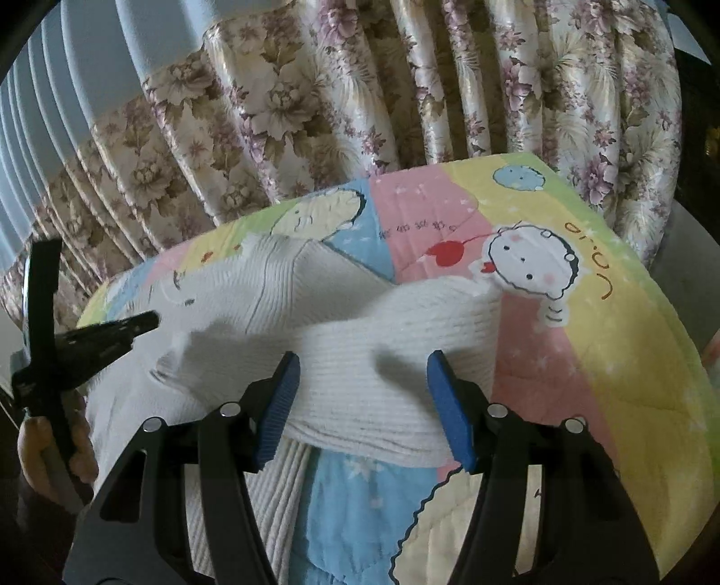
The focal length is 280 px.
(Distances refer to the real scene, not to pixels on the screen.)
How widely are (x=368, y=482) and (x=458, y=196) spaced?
1.057 feet

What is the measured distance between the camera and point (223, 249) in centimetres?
39.6

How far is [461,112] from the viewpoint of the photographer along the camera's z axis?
48.3cm

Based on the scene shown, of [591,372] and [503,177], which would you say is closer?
[591,372]

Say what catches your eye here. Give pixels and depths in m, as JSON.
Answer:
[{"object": "cartoon quilt", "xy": [585, 324], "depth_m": 0.161}, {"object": "white ribbed sweater", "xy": [279, 288], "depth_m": 0.271}]

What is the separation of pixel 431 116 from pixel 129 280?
73.7 centimetres

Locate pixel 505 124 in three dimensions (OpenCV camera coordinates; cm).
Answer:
(32.4, -36.6, 48.1)

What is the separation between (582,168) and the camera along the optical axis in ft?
1.41

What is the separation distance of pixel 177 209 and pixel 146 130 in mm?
266

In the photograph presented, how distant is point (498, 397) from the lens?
15.2 centimetres

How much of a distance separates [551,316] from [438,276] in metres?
0.11

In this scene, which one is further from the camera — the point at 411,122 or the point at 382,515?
the point at 411,122

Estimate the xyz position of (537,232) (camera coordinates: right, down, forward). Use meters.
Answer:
(0.185, -0.057, 0.244)

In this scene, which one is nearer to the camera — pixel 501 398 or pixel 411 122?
pixel 501 398

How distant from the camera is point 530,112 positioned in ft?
1.31

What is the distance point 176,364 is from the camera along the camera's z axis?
0.23 m

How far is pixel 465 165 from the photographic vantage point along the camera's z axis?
38.9 cm

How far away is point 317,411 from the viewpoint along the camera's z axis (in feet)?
0.52
